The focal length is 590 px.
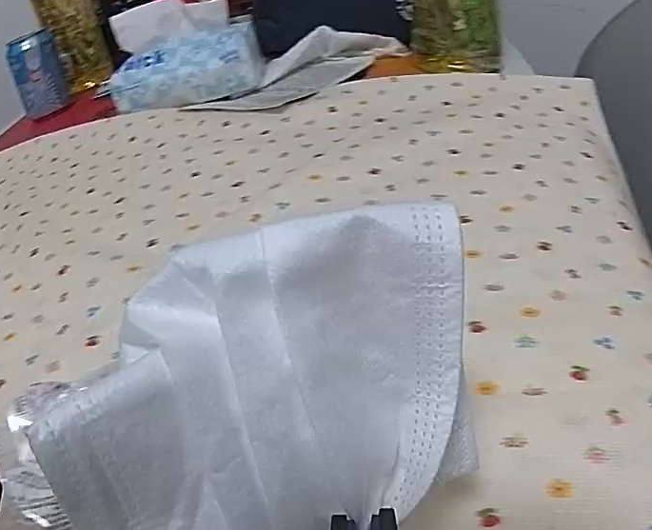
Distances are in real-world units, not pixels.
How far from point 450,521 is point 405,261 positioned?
0.093 meters

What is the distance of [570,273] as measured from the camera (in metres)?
0.258

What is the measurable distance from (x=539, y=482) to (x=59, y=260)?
30.0 cm

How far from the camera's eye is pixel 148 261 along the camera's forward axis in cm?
31.9

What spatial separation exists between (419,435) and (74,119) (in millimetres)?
640

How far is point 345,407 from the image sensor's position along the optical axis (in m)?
0.119

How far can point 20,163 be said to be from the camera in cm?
53.7

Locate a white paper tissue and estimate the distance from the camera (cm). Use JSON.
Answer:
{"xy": [298, 382], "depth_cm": 11.8}

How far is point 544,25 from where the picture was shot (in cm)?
86.7

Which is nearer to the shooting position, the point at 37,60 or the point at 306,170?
the point at 306,170

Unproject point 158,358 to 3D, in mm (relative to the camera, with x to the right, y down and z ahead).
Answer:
(-36, 19, 121)

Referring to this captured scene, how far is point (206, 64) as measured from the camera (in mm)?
516

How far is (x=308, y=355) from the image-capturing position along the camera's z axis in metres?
0.119

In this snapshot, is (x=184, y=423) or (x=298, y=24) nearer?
(x=184, y=423)

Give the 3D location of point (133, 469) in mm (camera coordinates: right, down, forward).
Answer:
(-42, 42, 114)

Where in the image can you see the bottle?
(41, 449)

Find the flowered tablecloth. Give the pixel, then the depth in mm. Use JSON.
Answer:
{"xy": [545, 316], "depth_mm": 236}

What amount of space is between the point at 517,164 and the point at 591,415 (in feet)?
0.664

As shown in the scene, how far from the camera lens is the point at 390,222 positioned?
12.4cm

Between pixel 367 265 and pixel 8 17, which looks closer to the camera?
pixel 367 265
